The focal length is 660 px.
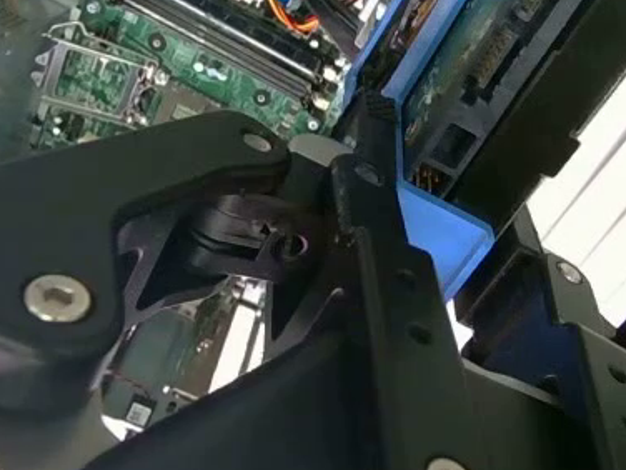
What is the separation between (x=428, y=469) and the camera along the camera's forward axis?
0.064 m

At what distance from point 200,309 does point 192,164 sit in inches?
16.78

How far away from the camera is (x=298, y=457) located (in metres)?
0.069

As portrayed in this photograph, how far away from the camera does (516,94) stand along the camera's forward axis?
115 millimetres

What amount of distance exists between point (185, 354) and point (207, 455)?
41.5 cm

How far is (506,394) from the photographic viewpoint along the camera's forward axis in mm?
87

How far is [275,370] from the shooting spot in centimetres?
7.8

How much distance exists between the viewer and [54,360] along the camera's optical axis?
6.5 cm

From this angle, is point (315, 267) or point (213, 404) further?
point (315, 267)

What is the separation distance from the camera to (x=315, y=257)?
0.111 metres

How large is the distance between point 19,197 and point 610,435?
0.075 metres

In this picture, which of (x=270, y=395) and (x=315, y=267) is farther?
(x=315, y=267)

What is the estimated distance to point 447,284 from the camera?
129 mm

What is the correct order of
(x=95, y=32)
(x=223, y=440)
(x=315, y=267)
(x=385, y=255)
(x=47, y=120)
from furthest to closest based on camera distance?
(x=47, y=120)
(x=95, y=32)
(x=315, y=267)
(x=385, y=255)
(x=223, y=440)

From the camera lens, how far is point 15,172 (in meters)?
0.082

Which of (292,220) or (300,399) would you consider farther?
(292,220)

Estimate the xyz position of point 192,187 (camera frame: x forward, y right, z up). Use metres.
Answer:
(0.094, -0.016, 0.007)

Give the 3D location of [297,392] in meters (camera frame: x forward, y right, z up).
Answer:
(0.076, -0.002, -0.018)

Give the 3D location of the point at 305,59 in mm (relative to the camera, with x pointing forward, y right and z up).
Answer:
(416, -4, 111)

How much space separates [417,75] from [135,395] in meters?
0.328

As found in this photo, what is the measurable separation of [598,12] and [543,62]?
1.2 centimetres

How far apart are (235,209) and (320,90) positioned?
13.18 inches

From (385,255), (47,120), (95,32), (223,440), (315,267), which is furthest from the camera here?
(47,120)
